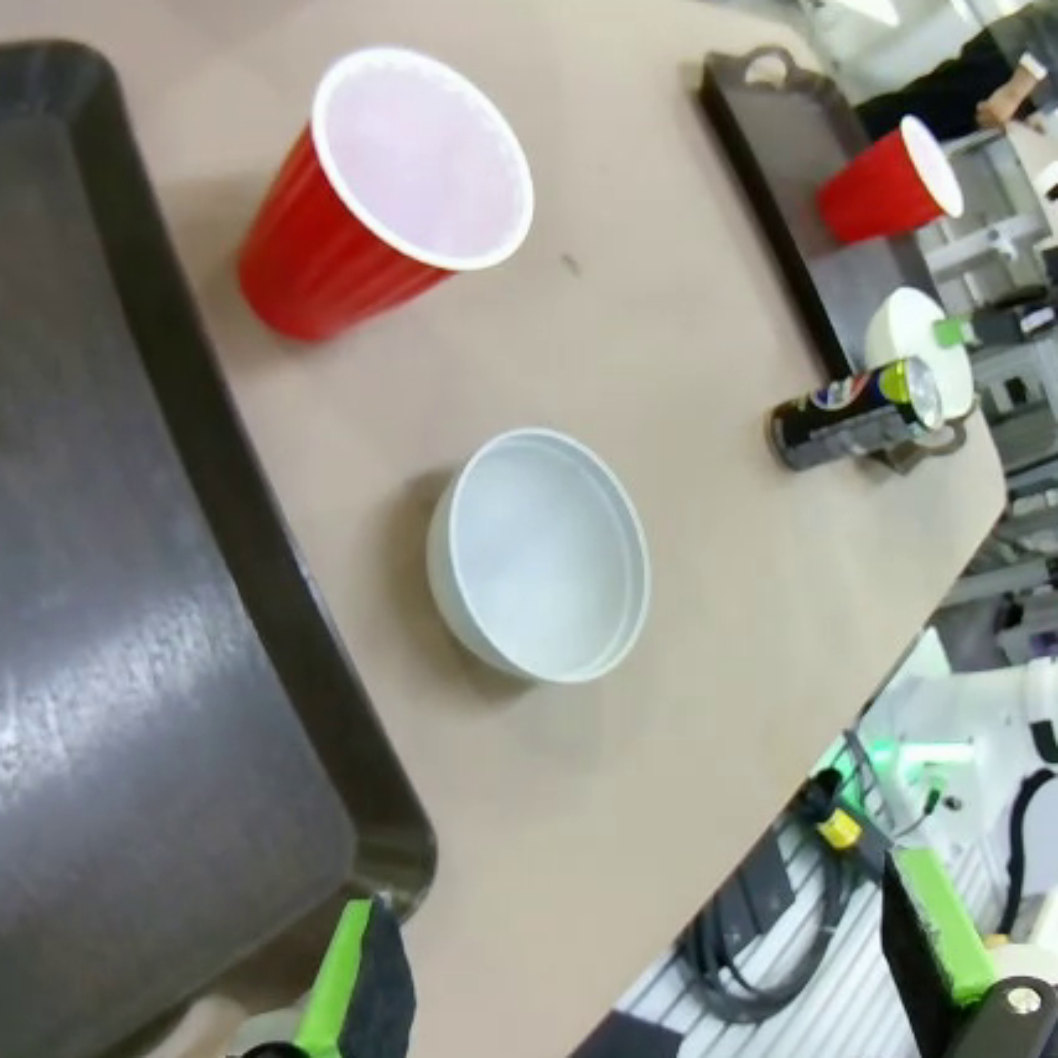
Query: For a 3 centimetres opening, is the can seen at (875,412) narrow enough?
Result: No.
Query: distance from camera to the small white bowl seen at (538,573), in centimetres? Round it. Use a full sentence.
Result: Looking through the camera, the small white bowl seen at (538,573) is about 43 centimetres away.
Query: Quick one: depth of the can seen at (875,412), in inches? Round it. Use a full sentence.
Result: The can seen at (875,412) sits 22 inches from the camera.
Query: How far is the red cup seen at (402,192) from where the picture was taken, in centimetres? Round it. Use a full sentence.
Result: The distance between the lens and the red cup seen at (402,192) is 35 centimetres.
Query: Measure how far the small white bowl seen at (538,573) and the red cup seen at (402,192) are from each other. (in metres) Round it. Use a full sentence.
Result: The 3D distance between the small white bowl seen at (538,573) and the red cup seen at (402,192) comes to 0.19 metres.
